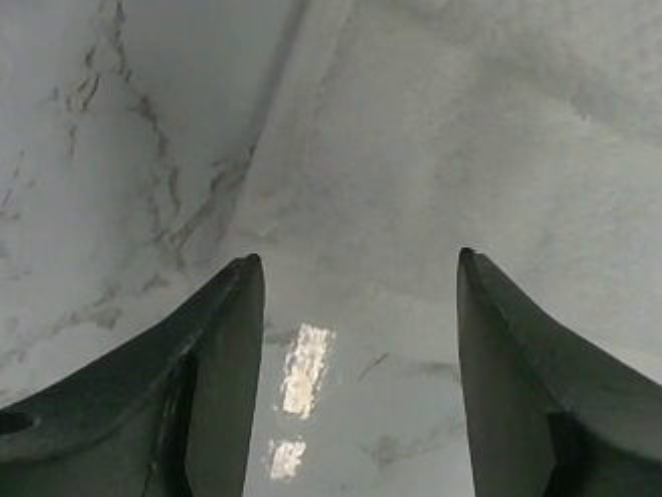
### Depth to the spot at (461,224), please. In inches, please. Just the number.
7.3

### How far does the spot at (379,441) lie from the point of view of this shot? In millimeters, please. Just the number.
198

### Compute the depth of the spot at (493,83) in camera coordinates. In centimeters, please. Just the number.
17.6

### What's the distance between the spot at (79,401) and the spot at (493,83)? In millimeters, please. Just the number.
123

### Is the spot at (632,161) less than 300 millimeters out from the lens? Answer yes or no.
yes

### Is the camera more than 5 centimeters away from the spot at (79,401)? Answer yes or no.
yes

